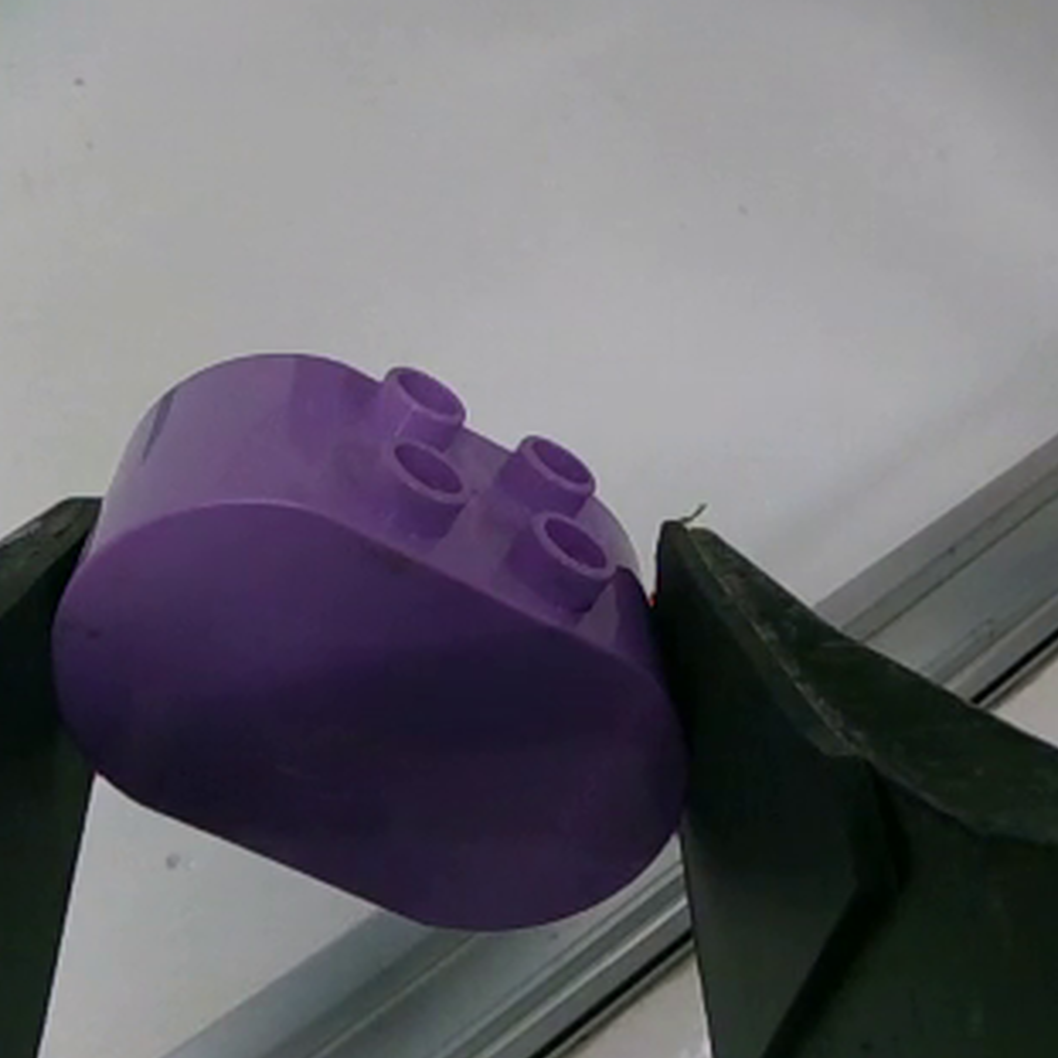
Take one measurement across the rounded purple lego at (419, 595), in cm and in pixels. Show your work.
Actual span ≈ 4.6 cm
Edge pixels: (302, 870), (487, 438)
Apparent span = √((487 - 302)² + (870 - 438)²) = 470 px
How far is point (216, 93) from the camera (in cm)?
45.9
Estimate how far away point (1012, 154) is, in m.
0.551
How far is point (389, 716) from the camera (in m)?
0.122
